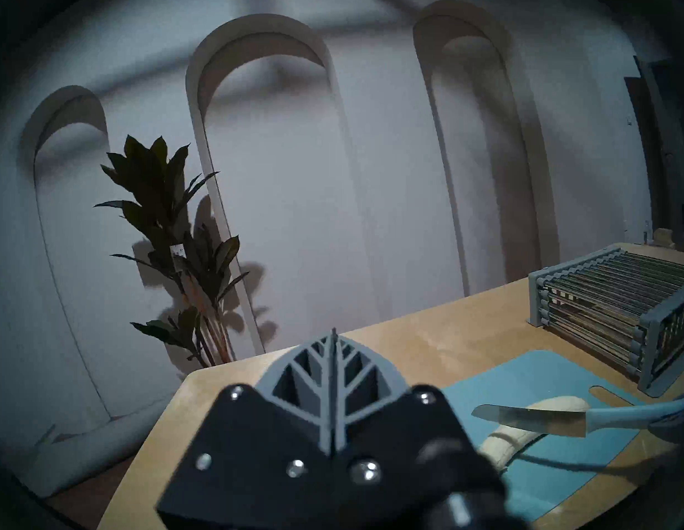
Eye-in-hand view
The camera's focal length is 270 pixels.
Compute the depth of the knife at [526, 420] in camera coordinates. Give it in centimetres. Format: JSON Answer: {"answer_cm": 18}
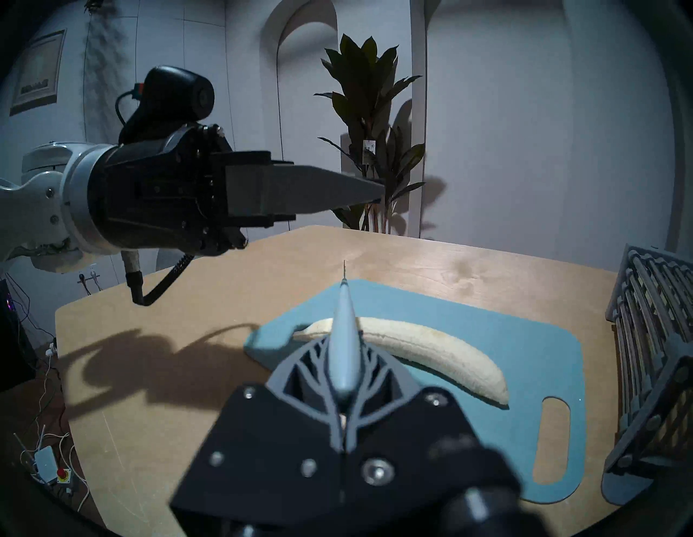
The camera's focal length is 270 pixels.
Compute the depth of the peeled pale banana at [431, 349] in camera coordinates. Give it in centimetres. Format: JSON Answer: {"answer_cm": 19}
